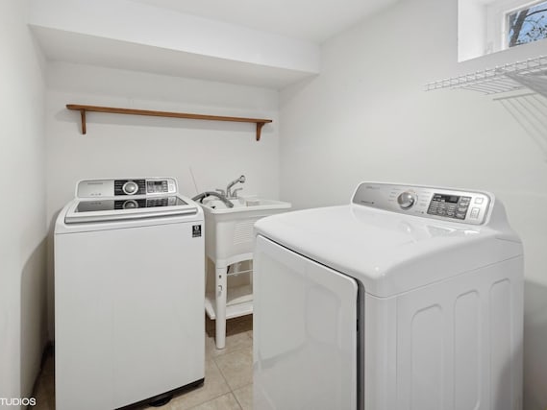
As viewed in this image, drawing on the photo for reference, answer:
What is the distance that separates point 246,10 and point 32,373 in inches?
97.7

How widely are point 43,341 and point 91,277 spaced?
1034 millimetres

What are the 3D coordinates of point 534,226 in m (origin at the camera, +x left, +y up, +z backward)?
(-1.08, -0.09, -1.30)

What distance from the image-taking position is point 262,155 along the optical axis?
9.66ft

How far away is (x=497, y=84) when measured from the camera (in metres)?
1.31

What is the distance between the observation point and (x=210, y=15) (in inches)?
77.9

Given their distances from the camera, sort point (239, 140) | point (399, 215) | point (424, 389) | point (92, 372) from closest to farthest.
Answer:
point (424, 389)
point (399, 215)
point (92, 372)
point (239, 140)

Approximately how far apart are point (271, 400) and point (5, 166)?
1.43 m

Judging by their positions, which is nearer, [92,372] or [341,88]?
[92,372]

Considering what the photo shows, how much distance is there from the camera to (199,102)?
259 cm

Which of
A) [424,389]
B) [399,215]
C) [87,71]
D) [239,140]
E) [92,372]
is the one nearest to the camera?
[424,389]

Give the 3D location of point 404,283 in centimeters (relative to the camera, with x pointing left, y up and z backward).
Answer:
(-31, -19, -74)

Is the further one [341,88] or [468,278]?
[341,88]

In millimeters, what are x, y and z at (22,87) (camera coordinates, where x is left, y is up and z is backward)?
(1243, 580, -1484)

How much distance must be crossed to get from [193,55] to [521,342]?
7.36 ft

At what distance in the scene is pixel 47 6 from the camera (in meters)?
1.60

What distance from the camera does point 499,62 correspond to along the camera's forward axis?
1385 millimetres

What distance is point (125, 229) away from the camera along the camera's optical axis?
5.05ft

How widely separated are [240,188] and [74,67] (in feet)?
4.99

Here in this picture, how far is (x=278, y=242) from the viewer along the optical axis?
3.45 ft

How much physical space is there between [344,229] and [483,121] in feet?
3.11

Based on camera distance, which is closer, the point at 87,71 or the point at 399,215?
the point at 399,215

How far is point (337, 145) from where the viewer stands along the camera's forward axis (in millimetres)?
2287
